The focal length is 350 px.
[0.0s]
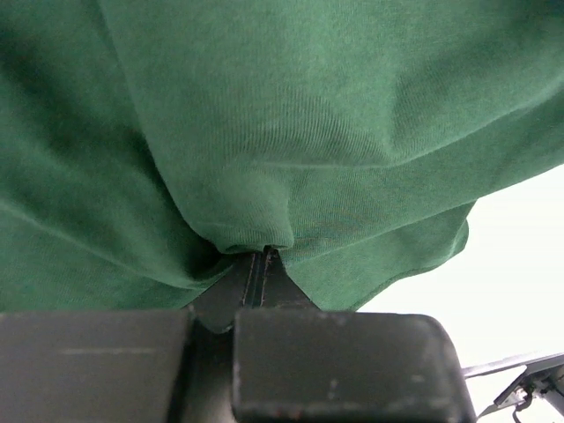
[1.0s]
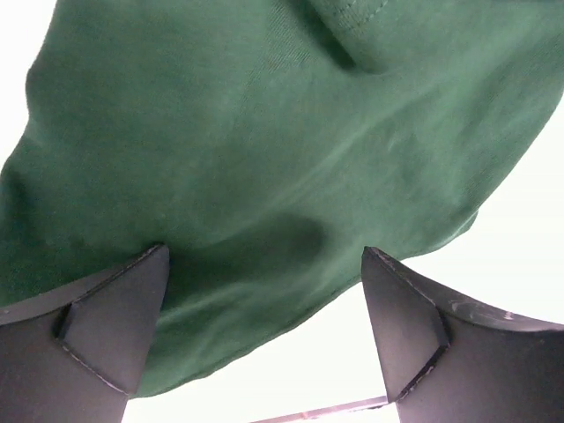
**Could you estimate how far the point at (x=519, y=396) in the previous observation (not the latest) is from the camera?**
It's about 44.3 cm away.

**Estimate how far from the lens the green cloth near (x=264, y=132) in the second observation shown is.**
The depth is 12.9 cm.

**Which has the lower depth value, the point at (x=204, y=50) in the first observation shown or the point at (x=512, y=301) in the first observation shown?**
The point at (x=204, y=50) in the first observation shown, I think.

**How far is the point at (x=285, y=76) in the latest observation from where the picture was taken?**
12.1 cm, roughly.

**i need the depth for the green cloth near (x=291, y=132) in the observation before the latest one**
Roughly 11.2 cm.

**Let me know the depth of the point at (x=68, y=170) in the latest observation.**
Around 11.9 cm.

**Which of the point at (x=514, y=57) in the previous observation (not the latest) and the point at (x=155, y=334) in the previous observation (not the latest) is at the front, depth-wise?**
Closer: the point at (x=155, y=334) in the previous observation (not the latest)

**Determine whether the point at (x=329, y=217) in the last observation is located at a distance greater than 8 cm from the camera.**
Yes.

